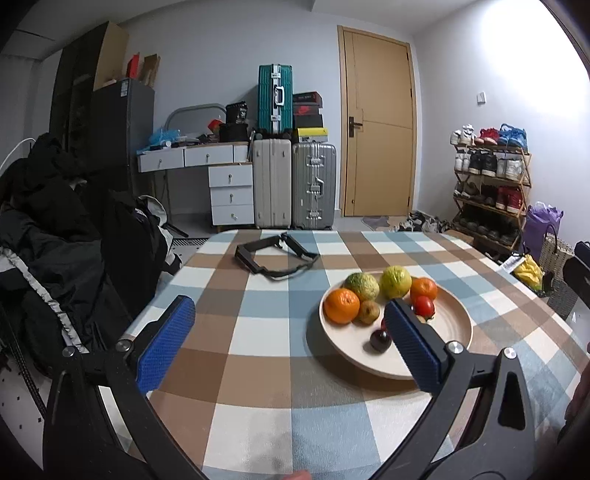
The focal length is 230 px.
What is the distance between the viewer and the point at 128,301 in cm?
45.2

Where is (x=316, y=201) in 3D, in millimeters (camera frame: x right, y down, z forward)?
(220, -232, 1783)

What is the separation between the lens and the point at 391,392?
6.12 inches

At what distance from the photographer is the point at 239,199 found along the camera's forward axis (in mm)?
1753

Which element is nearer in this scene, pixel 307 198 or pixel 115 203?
pixel 115 203

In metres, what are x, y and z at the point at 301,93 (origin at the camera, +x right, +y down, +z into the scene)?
(0.110, -1.192, 1.711)

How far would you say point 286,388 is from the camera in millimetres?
171

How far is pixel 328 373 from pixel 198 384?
126mm

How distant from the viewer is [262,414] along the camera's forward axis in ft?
0.470

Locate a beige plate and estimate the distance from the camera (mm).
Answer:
[448, 332], 210 mm

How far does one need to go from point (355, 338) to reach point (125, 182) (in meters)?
2.035

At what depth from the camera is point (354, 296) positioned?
0.826ft

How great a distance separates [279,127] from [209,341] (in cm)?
170.6

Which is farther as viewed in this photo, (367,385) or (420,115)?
(420,115)

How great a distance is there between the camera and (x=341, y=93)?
6.537 feet

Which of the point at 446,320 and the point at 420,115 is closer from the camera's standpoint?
the point at 446,320

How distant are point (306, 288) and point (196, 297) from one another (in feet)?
0.550

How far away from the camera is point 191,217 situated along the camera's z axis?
220.1cm
